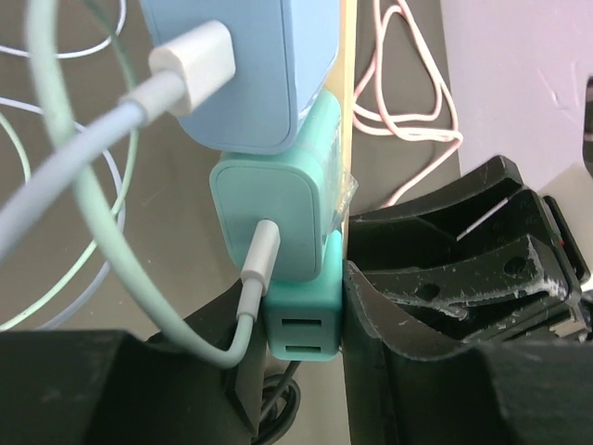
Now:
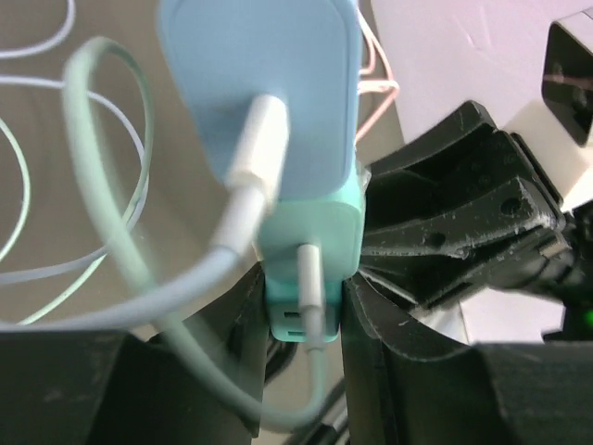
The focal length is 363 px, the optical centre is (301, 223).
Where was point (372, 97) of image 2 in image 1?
[432, 146]
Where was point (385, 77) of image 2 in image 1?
[451, 127]
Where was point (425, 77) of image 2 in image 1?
[496, 132]
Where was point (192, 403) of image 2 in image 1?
on the gripper
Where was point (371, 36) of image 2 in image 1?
[440, 82]
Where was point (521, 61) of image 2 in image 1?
out of view
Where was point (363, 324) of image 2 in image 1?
on the gripper
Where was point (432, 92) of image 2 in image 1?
[502, 148]
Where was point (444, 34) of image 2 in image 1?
[524, 89]
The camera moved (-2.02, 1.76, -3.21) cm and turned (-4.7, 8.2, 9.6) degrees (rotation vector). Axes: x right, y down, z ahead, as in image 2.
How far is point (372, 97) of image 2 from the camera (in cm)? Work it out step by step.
Same point in image 1: (432, 146)
Lens distortion: small
With the camera's turn undone = (432, 146) rotated by (4.7, -8.2, -9.6) degrees = (362, 102)
Parallax in x = 362 - 372 = -10 px
Pixels from centre = 362 - 301 = 61 px
Depth = (focal length * move right - pixels from centre * move ahead) / parallax = (363 * (-2.02) - 61 * (-3.21)) / (-10) = (-733.26 - (-195.81)) / (-10) = -537.45 / (-10) = 53.7 cm
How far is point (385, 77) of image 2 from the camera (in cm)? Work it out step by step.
Same point in image 1: (451, 127)
Lens distortion: small
With the camera's turn undone = (451, 127) rotated by (4.7, -8.2, -9.6) degrees = (377, 80)
Parallax in x = 377 - 385 = -8 px, too small to triangulate
Estimated depth: about 56.5 cm
